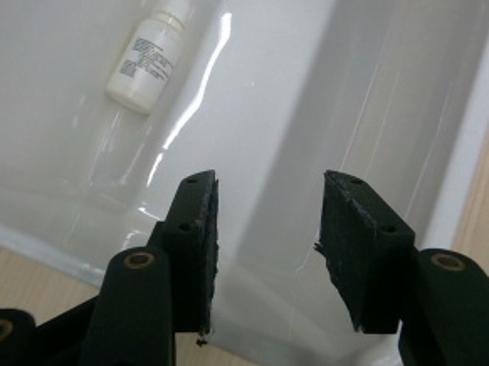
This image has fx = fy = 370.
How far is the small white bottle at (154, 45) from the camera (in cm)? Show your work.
Real size: about 3.0 cm
Endpoints: (134, 35), (177, 58)
Size in the image = sqrt((177 - 134)^2 + (58 - 35)^2) = 49 px
Depth = focal length * real size / size in the image = 370 * 3.0 / 49 = 22.7 cm
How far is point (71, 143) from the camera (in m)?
0.22
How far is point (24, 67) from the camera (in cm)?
16.8
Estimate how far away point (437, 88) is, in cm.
23.8
